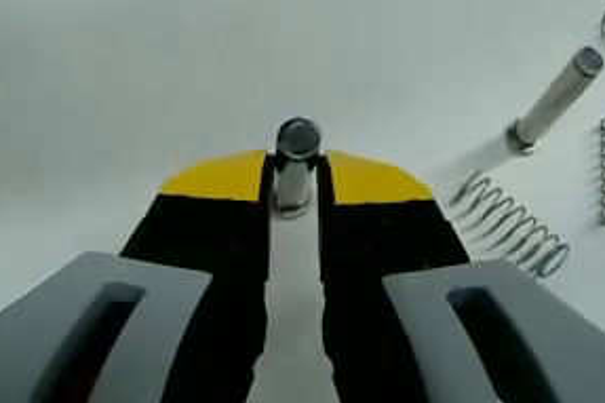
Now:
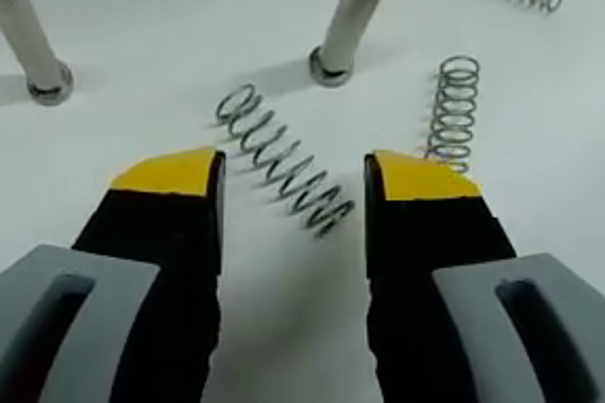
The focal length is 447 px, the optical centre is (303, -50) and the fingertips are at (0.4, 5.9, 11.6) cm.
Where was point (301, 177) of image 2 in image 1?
[530, 240]
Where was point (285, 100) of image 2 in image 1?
[496, 173]
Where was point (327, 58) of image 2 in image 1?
[525, 133]
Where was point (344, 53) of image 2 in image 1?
[540, 129]
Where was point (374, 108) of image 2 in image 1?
[554, 168]
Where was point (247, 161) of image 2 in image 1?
[481, 233]
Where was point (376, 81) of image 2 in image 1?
[555, 144]
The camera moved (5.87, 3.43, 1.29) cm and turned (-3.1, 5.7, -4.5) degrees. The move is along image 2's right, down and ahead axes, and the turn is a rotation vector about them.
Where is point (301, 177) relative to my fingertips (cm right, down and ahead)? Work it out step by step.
Same point in image 1: (530, 240)
Lens distortion: too large to triangulate
Estimated depth: about 12.8 cm
Right of the camera: about -0.1 cm
Down from the camera: about 7.1 cm
Offset = (right, down, depth) - fingertips = (-0.1, 7.1, 12.8) - (0.4, 5.9, 11.6) = (-0.5, 1.2, 1.2) cm
Is that point where the fingertips would close? maybe
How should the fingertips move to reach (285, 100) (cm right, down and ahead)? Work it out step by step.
Same point in image 1: (496, 173)
Lens distortion: too large to triangulate
Estimated depth: about 14.7 cm
Right of the camera: about -0.6 cm
Down from the camera: about 5.1 cm
Offset = (right, down, depth) - fingertips = (-0.6, 5.1, 14.7) - (0.4, 5.9, 11.6) = (-1.0, -0.8, 3.1) cm
Is that point where the fingertips would close? no
